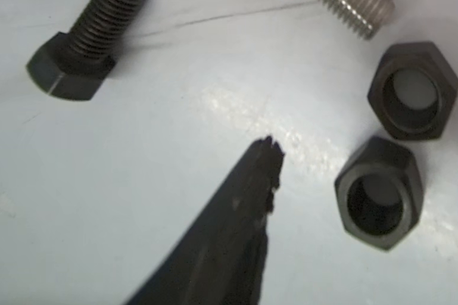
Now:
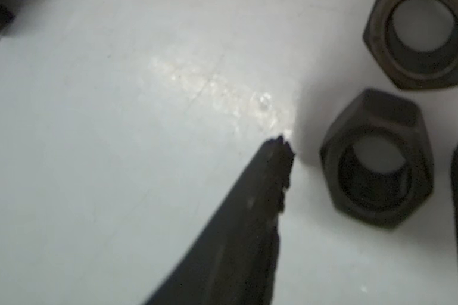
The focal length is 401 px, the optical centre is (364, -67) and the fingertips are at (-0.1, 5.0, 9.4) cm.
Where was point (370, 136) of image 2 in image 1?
[373, 174]
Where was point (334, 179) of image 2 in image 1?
[344, 206]
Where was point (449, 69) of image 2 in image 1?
[429, 126]
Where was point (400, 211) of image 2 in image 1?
[395, 236]
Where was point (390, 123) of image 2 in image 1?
[387, 165]
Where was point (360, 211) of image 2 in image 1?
[365, 235]
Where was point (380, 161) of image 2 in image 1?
[381, 195]
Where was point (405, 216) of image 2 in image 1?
[399, 240]
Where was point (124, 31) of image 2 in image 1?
[194, 79]
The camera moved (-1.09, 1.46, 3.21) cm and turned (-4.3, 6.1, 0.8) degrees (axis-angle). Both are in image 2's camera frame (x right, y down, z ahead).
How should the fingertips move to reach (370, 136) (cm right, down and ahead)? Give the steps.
In image 1: (373, 174)
Lens distortion: small
Without the rotation = (373, 174) rotated by (4.3, -6.1, -0.8) degrees = (334, 135)
Parallax in x = 334 − 370 = -36 px
Pixels from centre = 334 − 364 = -30 px
Depth = (focal length × move right − pixels from centre × move ahead) / parallax = (401 × (-1.09) − (-30) × 3.21) / (-36) = (-437.09 − (-96.3)) / (-36) = -340.79 / (-36) = 9.5 cm
Right of the camera ≈ 0.1 cm
Down from the camera ≈ 4.5 cm
Offset = (right, down, depth) − fingertips = (0.1, 4.5, 9.5) − (-0.1, 5.0, 9.4) = (0.2, -0.5, 0.1) cm
Would closing now pinch that exact spot? yes
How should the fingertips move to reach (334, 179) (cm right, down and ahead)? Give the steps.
In image 1: (344, 206)
Lens distortion: small
Without the rotation = (344, 206) rotated by (4.3, -6.1, -0.8) degrees = (306, 167)
Parallax in x = 306 − 334 = -28 px
Pixels from centre = 306 − 364 = -58 px
Depth = (focal length × move right − pixels from centre × move ahead) / parallax = (401 × (-1.09) − (-58) × 3.21) / (-28) = (-437.09 − (-186.18)) / (-28) = -250.91 / (-28) = 9.0 cm
Right of the camera ≈ -0.7 cm
Down from the camera ≈ 5.1 cm
Offset = (right, down, depth) − fingertips = (-0.7, 5.1, 9.0) − (-0.1, 5.0, 9.4) = (-0.6, 0.1, -0.4) cm
Would closing now pinch that exact spot? yes
